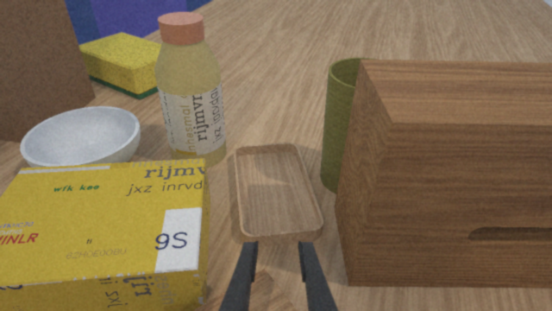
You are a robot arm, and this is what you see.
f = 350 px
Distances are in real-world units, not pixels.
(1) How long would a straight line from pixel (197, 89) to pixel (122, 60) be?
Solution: ~17.4 centimeters
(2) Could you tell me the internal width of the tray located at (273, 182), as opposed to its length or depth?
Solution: ~5.2 centimeters
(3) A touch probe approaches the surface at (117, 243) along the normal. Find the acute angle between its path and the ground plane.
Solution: ~90°
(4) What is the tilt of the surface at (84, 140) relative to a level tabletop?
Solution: ~43°
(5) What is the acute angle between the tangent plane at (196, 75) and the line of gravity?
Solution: ~24°
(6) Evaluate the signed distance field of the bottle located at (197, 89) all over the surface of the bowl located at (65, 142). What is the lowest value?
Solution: ~1.9 centimeters
